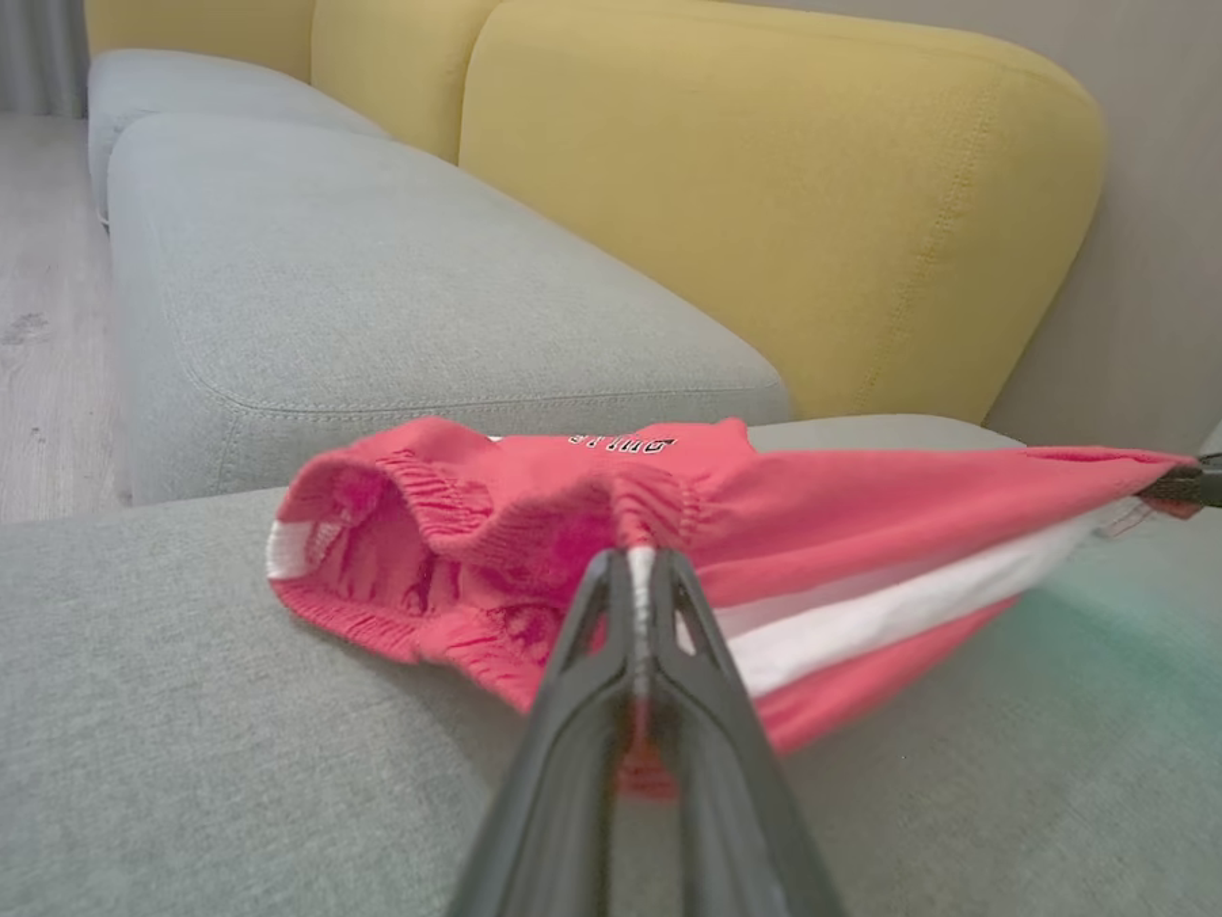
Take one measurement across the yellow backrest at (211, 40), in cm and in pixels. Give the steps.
Real span ~ 61.3 cm
Endpoints: (88, 40), (309, 40)
Apparent span = 309 - 88 = 221 px
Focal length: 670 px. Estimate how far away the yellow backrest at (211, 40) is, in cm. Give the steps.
Depth = focal length * real span / apparent span = 670 * 61.3 / 221 = 185.8 cm
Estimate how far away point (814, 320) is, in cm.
71.8
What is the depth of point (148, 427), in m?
0.442
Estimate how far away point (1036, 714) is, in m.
0.263
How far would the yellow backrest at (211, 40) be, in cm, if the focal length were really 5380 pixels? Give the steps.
Depth = focal length * real span / apparent span = 5380 * 61.3 / 221 = 1492.3 cm
